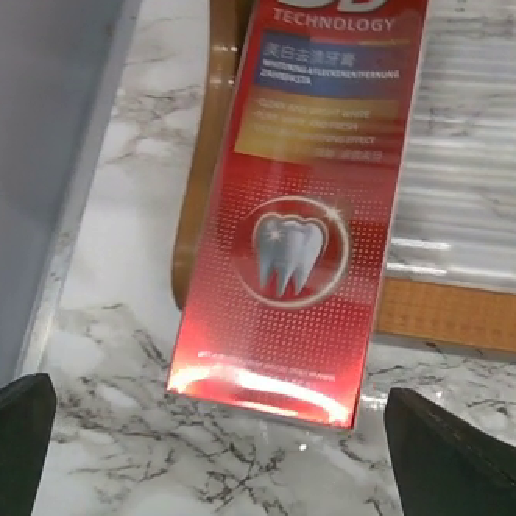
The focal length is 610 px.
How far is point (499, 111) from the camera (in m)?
0.238
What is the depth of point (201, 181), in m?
0.215
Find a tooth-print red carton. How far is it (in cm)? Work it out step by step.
Pixel: (282, 296)
Endpoints: (221, 153), (395, 189)
Span in the image = sqrt((395 - 221)**2 + (189 - 153)**2) = 178 px
True span ~ 5.5 cm
Depth = focal length * true span / span in the image = 610 * 5.5 / 178 = 18.8 cm
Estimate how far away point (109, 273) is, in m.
0.260
